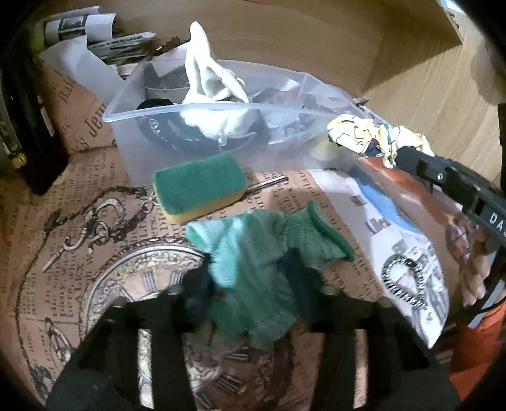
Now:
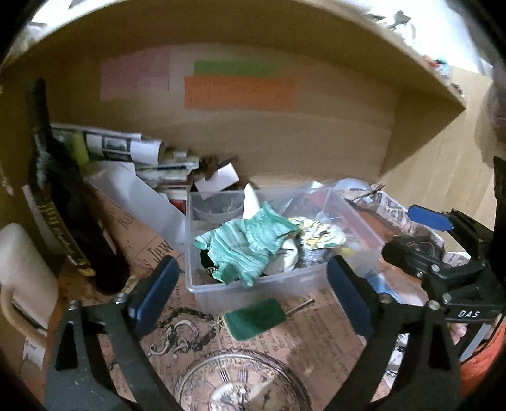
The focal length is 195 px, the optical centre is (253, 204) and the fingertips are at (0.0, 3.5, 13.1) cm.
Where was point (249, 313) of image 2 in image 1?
[191, 170]
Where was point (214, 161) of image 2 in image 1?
[176, 39]
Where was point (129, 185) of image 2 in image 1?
[78, 58]
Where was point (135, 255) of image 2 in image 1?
[72, 135]
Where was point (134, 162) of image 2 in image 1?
[87, 37]
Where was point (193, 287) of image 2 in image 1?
[111, 115]
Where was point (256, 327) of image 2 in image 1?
[202, 194]
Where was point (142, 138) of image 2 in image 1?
[100, 11]
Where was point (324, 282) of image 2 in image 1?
[302, 161]
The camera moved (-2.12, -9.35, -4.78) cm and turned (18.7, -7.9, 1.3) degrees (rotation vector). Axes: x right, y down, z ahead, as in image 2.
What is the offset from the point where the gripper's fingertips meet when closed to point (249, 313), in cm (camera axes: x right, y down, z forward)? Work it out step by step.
In image 1: (191, 170)
Lens distortion: too large to triangulate
Depth ≈ 18.2 cm
Right of the camera ≈ -0.4 cm
Down from the camera ≈ 11.5 cm
Offset = (right, down, depth) - fingertips = (-0.4, 11.5, 18.2) - (0.0, 3.5, 13.1) = (-0.4, 8.0, 5.1) cm
Would the fingertips close on that exact spot? no
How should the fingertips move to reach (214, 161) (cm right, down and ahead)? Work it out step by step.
In image 1: (176, 39)
Lens distortion: too large to triangulate
Depth ≈ 32.2 cm
Right of the camera ≈ -6.5 cm
Down from the camera ≈ -7.3 cm
Offset = (right, down, depth) - fingertips = (-6.5, -7.3, 32.2) - (0.0, 3.5, 13.1) = (-6.5, -10.8, 19.1) cm
Would the fingertips close on that exact spot? no
